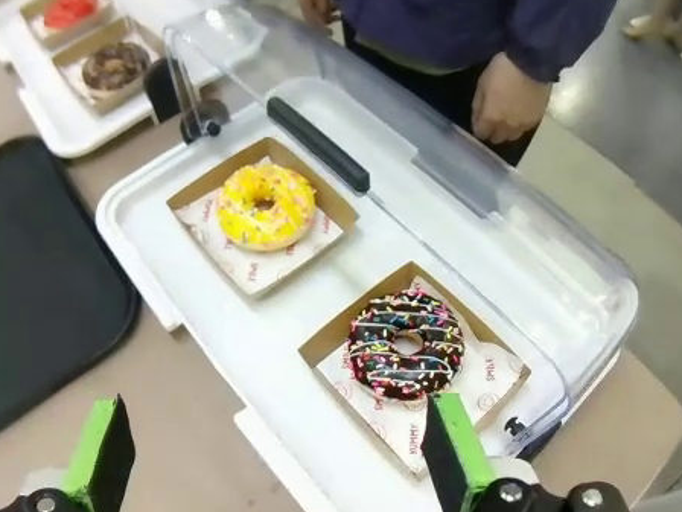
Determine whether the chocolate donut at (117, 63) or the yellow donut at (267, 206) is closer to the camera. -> Pretty sure it's the yellow donut.
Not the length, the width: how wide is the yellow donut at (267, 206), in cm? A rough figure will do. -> Best guess: 9 centimetres.
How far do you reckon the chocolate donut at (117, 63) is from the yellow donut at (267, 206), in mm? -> About 314 millimetres, straight-line.
